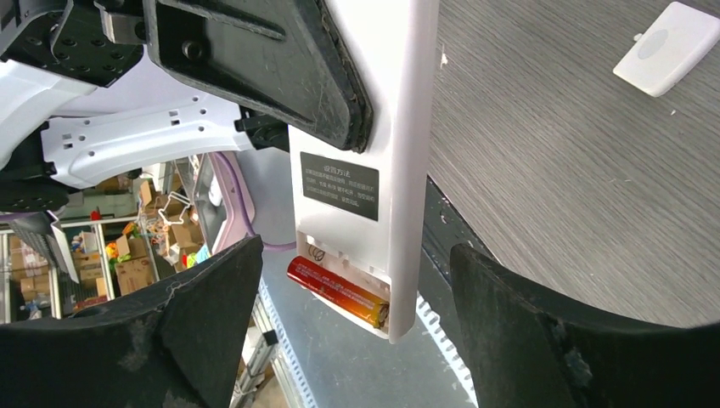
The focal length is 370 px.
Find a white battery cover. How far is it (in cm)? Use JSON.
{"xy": [666, 47], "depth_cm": 23.1}
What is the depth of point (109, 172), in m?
0.379
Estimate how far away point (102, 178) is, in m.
0.379
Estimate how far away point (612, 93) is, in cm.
25.9
